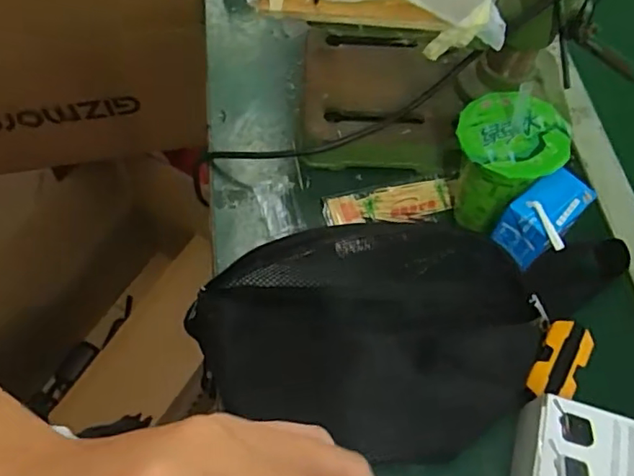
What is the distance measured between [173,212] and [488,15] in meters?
0.809

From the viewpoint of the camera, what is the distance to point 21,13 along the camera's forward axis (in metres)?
0.693

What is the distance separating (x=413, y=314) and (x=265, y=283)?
136mm

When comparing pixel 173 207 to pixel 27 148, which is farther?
pixel 173 207

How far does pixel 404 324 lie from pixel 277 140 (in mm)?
251

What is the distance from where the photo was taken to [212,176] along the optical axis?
1.914 feet

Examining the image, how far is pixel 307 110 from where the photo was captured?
57.3cm

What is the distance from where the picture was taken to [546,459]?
0.397 meters

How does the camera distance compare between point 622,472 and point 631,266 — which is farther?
point 631,266

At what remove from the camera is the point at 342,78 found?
0.586m

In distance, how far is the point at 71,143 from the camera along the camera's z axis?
877 mm

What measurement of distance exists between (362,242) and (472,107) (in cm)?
16.0

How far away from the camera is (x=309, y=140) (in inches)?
21.84

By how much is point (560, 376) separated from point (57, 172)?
2.945 feet

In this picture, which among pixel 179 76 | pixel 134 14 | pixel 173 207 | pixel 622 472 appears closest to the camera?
pixel 622 472

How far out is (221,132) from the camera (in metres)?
0.616

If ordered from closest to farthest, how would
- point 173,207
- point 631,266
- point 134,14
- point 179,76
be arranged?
point 631,266, point 134,14, point 179,76, point 173,207

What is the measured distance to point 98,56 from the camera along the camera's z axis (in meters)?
0.763

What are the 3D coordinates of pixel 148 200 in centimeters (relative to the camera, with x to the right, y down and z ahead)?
(-34.0, -7.5, 112.7)

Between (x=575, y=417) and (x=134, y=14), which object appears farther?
(x=134, y=14)

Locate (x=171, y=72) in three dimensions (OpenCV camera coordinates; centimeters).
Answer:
(-21.0, -23.9, 80.9)

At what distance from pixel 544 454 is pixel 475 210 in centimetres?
21.2

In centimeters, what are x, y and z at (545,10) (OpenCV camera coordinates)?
(19.7, -19.6, 48.2)
